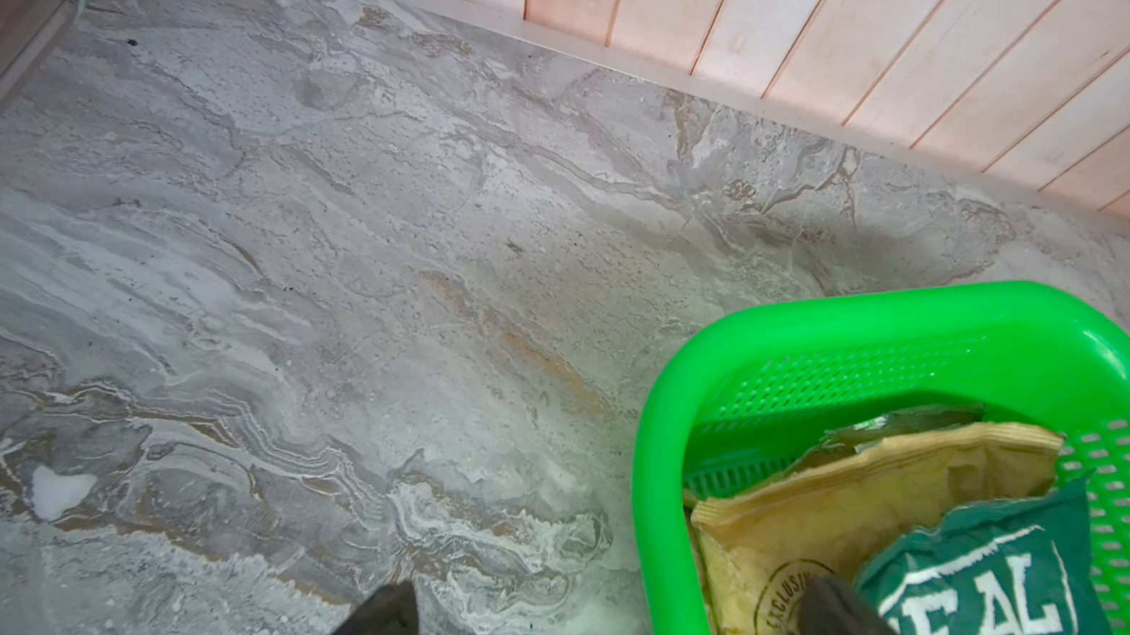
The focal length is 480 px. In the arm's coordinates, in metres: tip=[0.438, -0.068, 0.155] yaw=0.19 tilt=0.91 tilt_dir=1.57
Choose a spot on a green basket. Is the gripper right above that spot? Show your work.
Green basket: pixel (796, 369)
Spot straight below the gripper: (535, 573)
Error right in the image ≈ 0.099 m
Error up in the image ≈ 0.074 m
Image right, in the arm's axes = (cos(yaw), sin(yaw)) = (cos(0.19), sin(0.19)) = (0.982, 0.189)
Image up, in the arm's axes = (-sin(yaw), cos(yaw)) = (-0.189, 0.982)
Move = error right · image right + error up · image up = 0.099 · (0.982, 0.189) + 0.074 · (-0.189, 0.982) = (0.083, 0.091) m
New position = tip + move = (0.438, -0.068) + (0.083, 0.091) = (0.521, 0.023) m
Length of the move = √(0.083² + 0.091²) = 0.123 m
Lined up (within 0.02 m)? 0.123 ≥ 0.02, so no
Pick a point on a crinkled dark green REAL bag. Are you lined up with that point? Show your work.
Crinkled dark green REAL bag: pixel (983, 590)
Spot straight below the gripper: (535, 573)
Error right in the image ≈ 0.171 m
Error up in the image ≈ -0.006 m
Image right, in the arm's axes = (cos(yaw), sin(yaw)) = (cos(0.19), sin(0.19)) = (0.982, 0.189)
Image up, in the arm's axes = (-sin(yaw), cos(yaw)) = (-0.189, 0.982)
Move = error right · image right + error up · image up = 0.171 · (0.982, 0.189) + (-0.006) · (-0.189, 0.982) = (0.169, 0.026) m
New position = tip + move = (0.438, -0.068) + (0.169, 0.026) = (0.607, -0.042) m
Length of the move = √(0.169² + 0.026²) = 0.171 m
Lined up (within 0.02 m)? 0.171 ≥ 0.02, so no
